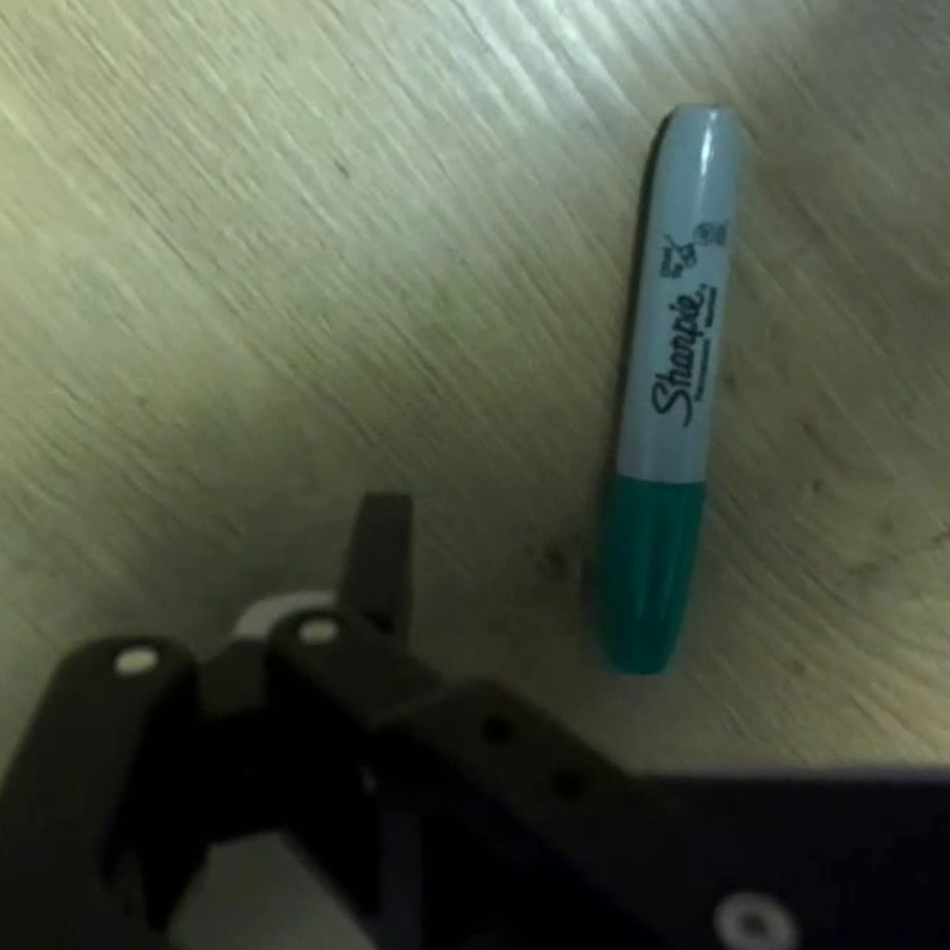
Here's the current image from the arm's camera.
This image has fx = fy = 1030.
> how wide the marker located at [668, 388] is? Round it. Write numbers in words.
Two centimetres.
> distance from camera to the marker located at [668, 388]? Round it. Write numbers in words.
Twenty-four centimetres.
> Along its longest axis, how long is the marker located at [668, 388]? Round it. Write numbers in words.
Thirteen centimetres.
